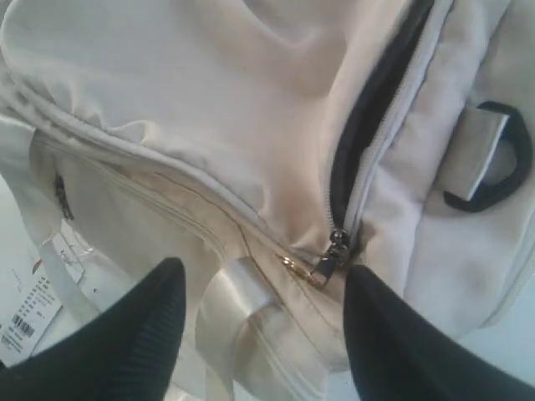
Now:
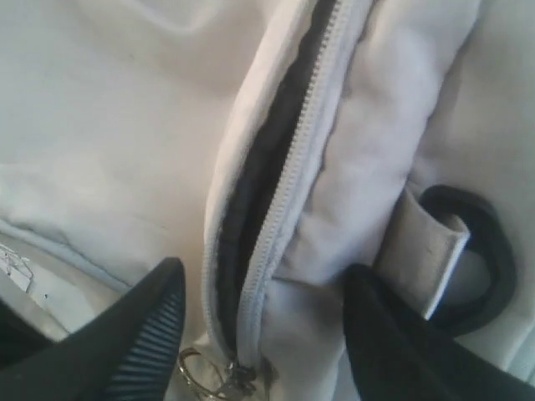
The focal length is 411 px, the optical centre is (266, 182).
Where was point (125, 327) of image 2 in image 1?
on the gripper
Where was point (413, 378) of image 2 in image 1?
on the gripper
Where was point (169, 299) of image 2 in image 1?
on the gripper
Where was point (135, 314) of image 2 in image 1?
on the gripper
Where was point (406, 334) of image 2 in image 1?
on the gripper
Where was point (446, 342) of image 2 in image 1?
on the gripper
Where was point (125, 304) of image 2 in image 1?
on the gripper
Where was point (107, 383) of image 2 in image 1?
on the gripper
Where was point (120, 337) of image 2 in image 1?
on the gripper
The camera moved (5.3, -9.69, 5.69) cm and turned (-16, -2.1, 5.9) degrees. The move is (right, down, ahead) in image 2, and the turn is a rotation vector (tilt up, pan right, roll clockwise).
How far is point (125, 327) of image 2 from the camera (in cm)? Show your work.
Same point in image 1: it moves with the camera, so can't triangulate
Depth by eye ≈ 7.9 cm
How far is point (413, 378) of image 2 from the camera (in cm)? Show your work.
Same point in image 1: it moves with the camera, so can't triangulate
Depth by eye ≈ 7.2 cm
